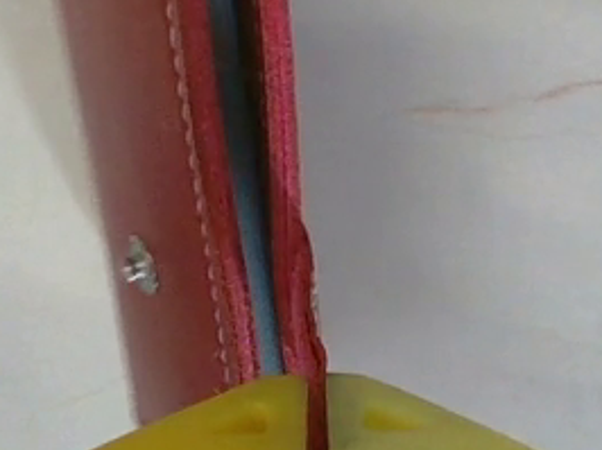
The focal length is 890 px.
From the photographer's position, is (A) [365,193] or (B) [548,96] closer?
(B) [548,96]

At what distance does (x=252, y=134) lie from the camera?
0.374ft

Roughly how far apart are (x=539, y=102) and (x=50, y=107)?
0.099m

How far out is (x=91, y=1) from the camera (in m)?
0.140

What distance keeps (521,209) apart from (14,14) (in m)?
0.105

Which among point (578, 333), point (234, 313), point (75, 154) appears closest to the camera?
point (234, 313)

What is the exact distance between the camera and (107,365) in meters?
0.212

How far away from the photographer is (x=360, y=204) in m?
0.161

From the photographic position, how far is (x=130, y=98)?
133 millimetres

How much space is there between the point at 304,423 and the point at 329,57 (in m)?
0.082

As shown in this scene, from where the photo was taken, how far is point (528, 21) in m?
0.133

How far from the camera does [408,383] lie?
177 millimetres

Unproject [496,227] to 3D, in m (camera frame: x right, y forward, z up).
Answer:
(0.033, 0.152, 0.000)

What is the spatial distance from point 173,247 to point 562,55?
0.066 m

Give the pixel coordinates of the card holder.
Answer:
[179,175]

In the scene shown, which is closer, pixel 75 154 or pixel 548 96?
pixel 548 96

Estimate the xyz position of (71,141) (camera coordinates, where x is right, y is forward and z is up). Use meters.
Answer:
(-0.047, 0.183, 0.017)

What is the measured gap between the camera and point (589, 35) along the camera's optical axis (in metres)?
0.130
